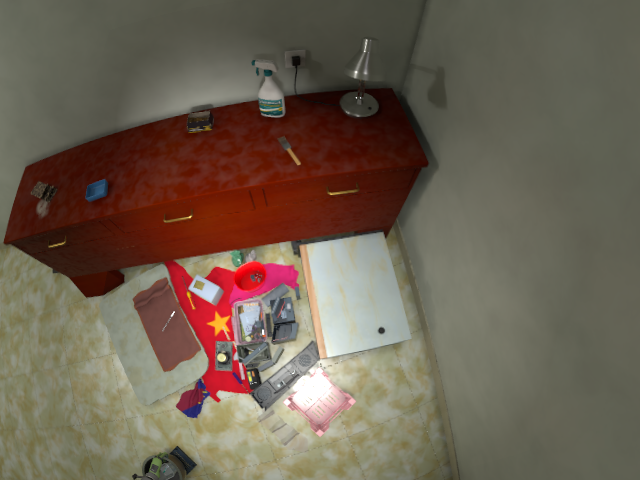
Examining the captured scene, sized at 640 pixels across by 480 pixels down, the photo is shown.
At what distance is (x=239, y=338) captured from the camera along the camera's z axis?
1574 millimetres

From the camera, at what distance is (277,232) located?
1.48m

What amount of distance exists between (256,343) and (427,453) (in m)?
1.11

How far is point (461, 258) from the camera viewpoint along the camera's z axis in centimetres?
113.7

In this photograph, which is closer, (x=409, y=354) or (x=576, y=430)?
(x=576, y=430)

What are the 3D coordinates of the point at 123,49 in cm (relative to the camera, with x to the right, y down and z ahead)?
(-74.6, -72.3, 85.8)

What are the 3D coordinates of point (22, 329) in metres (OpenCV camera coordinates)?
(-2.198, 0.661, 1.474)

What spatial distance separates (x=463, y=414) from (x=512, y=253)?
865 millimetres

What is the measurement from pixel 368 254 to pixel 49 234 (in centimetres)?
159.0

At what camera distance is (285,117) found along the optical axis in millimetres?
1220

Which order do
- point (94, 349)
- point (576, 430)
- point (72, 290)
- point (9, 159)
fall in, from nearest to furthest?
point (576, 430)
point (9, 159)
point (94, 349)
point (72, 290)

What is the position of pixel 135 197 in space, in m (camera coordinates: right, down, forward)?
(-0.715, -0.165, 1.051)

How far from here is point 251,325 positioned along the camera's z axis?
1.59 meters

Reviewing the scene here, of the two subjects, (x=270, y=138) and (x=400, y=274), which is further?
(x=400, y=274)

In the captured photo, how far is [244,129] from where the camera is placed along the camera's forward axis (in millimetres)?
1189

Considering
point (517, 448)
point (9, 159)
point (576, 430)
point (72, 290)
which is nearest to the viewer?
point (576, 430)

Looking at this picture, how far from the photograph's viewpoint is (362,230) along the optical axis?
164.7 centimetres

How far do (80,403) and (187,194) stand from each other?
1577 mm

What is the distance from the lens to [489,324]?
0.98m

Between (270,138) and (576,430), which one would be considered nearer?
(576,430)

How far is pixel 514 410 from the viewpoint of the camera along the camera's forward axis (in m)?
0.81

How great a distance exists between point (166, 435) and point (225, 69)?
184.2 cm

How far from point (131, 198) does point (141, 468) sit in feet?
4.92
